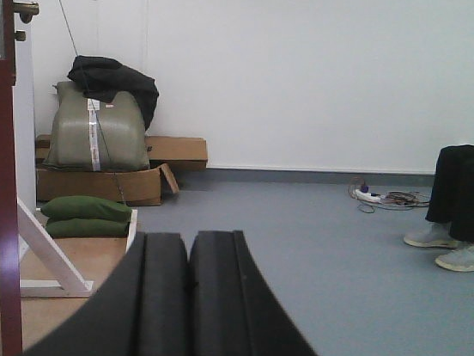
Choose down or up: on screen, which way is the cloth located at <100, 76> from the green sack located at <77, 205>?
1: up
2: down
1: up
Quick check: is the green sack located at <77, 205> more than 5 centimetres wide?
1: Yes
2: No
1: Yes
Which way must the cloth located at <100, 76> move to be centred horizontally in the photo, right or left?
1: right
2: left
1: right
